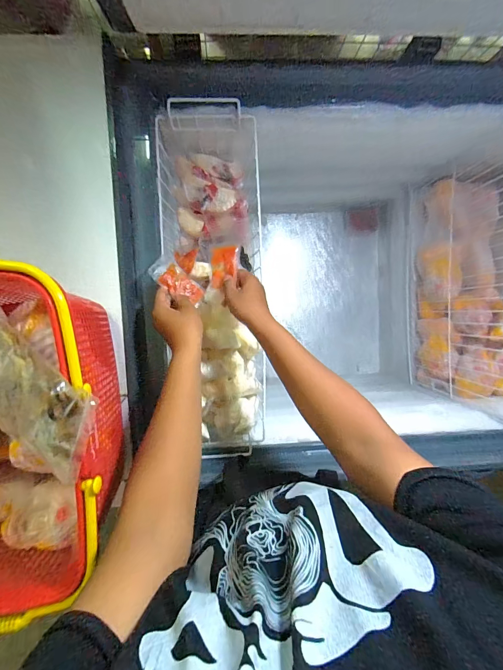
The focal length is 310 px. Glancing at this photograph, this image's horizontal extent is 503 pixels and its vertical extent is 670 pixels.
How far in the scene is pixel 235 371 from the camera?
0.683 m

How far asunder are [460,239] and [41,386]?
121.9 cm

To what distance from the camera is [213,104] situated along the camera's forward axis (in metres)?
0.616

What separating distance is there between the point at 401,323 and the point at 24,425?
1.186m

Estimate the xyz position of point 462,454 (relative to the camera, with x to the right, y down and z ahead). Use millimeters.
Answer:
(463, 263, 675)

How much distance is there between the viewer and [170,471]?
39.0 cm

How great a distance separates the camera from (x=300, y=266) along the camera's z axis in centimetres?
136.5

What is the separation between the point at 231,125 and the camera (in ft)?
2.137

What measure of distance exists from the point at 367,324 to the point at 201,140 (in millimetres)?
1013

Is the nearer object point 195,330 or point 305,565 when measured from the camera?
point 305,565

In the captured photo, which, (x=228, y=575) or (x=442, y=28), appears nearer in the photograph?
(x=228, y=575)

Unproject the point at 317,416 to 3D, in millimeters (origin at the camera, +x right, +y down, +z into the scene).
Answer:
(97, 121, 454)

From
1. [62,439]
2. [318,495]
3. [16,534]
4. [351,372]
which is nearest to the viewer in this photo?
[62,439]

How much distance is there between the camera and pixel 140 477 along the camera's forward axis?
37.4 cm

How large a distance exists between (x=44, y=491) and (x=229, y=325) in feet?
1.355

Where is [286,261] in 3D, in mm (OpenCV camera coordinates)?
(154, -326, 1357)

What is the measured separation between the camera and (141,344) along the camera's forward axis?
59.0 cm

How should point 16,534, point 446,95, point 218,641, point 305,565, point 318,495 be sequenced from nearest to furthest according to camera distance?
point 218,641 < point 305,565 < point 318,495 < point 16,534 < point 446,95

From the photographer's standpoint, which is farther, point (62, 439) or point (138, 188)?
point (138, 188)

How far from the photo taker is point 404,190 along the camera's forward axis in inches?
43.90

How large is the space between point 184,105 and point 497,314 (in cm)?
101.7

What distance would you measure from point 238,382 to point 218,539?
33.9 centimetres

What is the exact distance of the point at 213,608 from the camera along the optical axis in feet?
0.755
